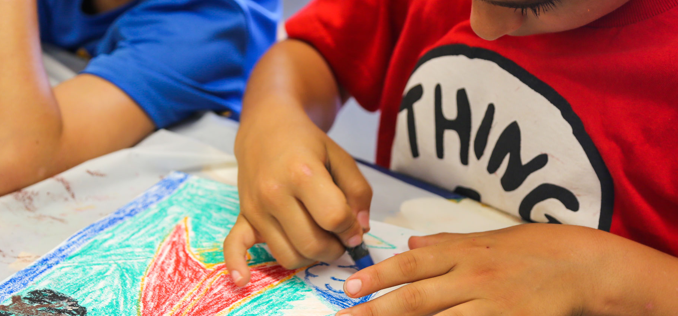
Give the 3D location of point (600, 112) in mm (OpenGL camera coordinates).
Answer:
(226, 40, -455)

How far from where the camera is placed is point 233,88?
76cm

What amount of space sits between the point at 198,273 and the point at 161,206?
111 mm

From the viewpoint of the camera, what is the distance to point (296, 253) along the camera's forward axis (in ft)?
1.43

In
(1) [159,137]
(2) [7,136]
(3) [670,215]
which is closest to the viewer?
(3) [670,215]

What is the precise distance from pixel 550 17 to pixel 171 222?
37 cm

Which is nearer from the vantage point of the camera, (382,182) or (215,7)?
(382,182)

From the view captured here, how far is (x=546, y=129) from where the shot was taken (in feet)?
1.60

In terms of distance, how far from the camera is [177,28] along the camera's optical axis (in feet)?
2.34

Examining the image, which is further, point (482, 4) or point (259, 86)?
point (259, 86)

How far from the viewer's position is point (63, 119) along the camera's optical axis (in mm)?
601

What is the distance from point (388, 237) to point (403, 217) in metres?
0.05

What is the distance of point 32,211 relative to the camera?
0.52 meters

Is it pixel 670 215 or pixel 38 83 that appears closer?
pixel 670 215

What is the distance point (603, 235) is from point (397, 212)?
20cm

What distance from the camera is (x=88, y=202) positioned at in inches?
21.3

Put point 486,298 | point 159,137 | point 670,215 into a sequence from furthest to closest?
point 159,137, point 670,215, point 486,298

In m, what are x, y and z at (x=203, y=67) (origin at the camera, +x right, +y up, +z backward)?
(-0.18, 0.12, -0.71)

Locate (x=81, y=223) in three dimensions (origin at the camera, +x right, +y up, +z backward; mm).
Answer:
(-244, -62, -512)

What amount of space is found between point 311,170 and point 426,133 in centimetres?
19

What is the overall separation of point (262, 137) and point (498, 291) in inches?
9.7

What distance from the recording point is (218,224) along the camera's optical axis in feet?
1.65

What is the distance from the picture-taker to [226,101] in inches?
29.7
